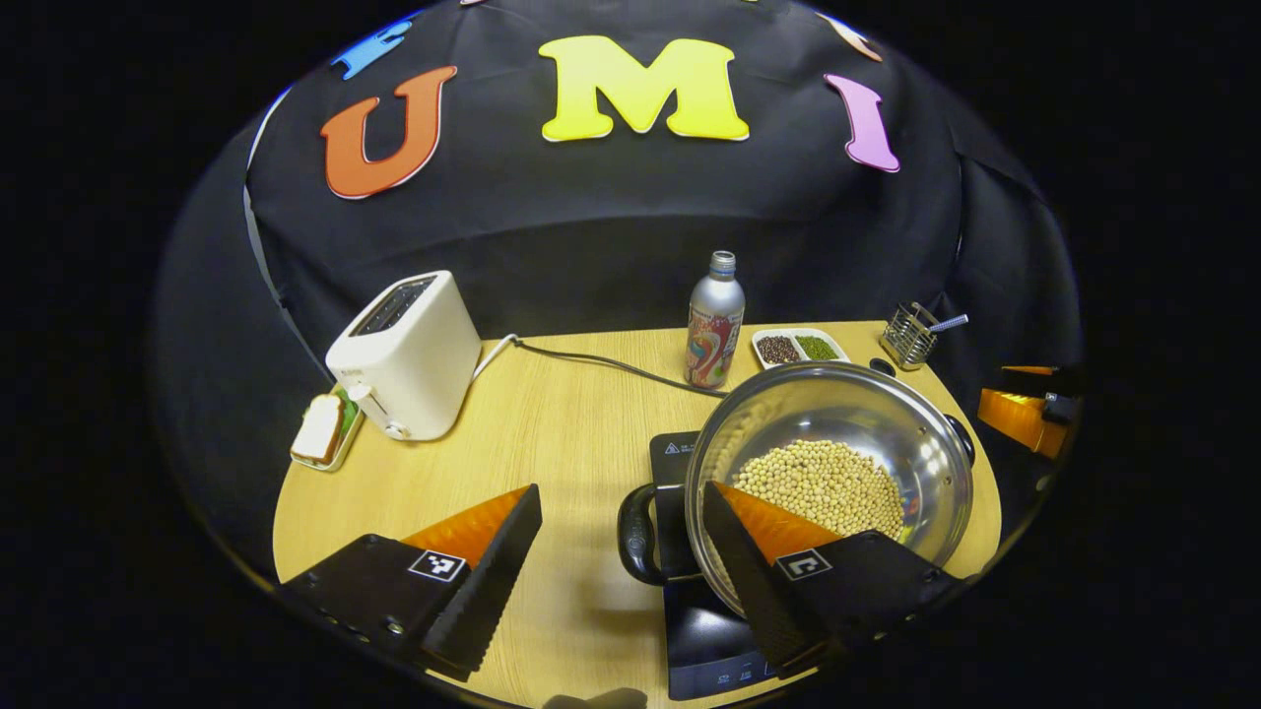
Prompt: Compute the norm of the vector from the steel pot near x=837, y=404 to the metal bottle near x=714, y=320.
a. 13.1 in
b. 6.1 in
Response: b.

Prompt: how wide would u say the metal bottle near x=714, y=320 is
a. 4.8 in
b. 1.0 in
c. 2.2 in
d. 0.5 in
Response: c.

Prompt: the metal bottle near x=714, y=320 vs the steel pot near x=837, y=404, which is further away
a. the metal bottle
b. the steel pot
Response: a.

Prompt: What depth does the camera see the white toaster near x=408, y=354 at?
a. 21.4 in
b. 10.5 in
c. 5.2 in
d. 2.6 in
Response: b.

